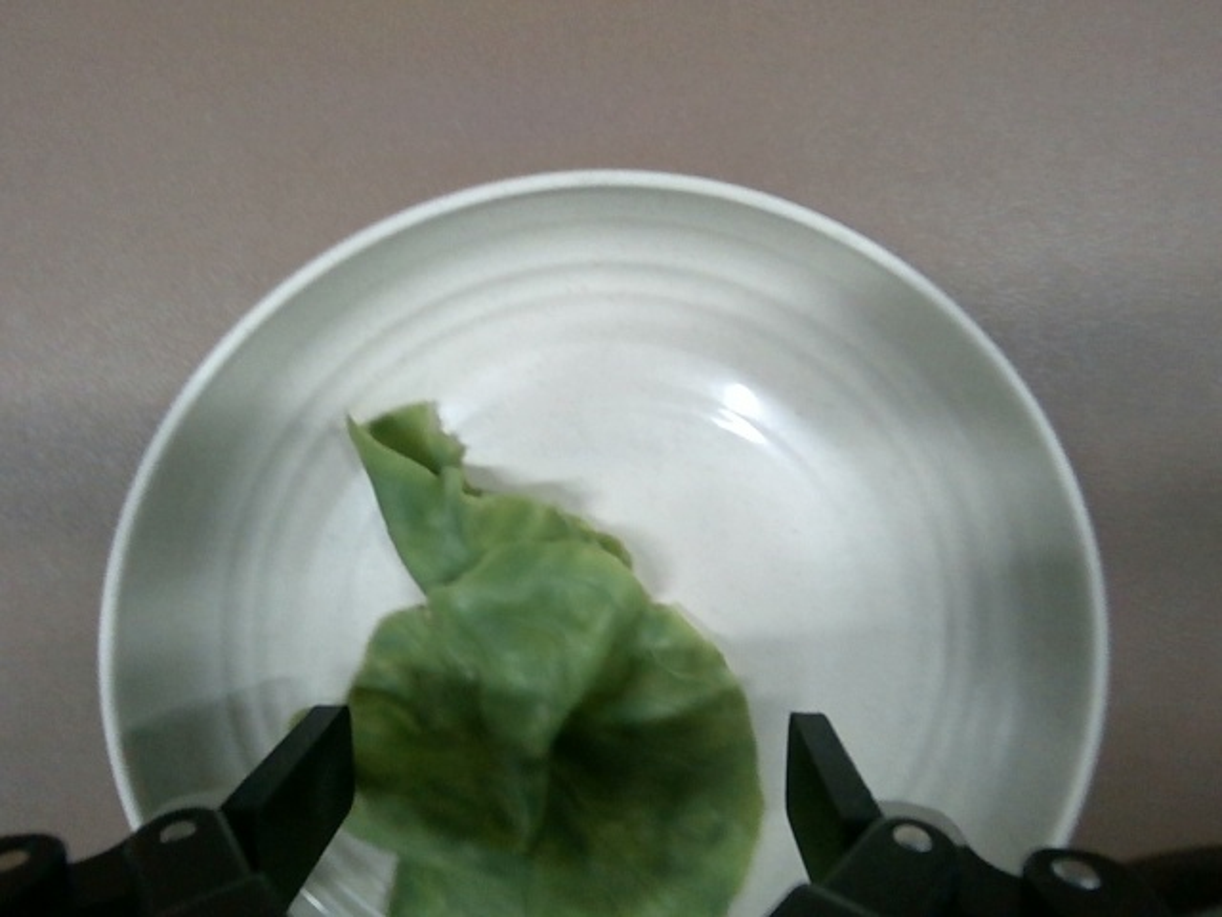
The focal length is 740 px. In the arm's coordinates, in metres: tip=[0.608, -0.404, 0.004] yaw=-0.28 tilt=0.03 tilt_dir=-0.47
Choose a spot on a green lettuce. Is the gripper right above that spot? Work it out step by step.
Green lettuce: at (554, 736)
Going straight down, the gripper lands at: (570, 746)
Gap right in the image: about -0.003 m
Gap up in the image: about 0.010 m
Image right, in the arm's axes = (cos(yaw), sin(yaw)) = (cos(-0.28), sin(-0.28)) = (0.961, -0.276)
Image up, in the arm's axes = (-sin(yaw), cos(yaw)) = (0.276, 0.961)
Move = gap right * image right + gap up * image up = -0.003 * (0.961, -0.276) + 0.010 * (0.276, 0.961) = (0.000, 0.010) m
New position = tip + move = (0.608, -0.404) + (0.000, 0.010) = (0.608, -0.394) m
Length of the move = sqrt(0.000^2 + 0.010^2) = 0.010 m
Lined up (within 0.02 m)? 0.010 < 0.02, so yes
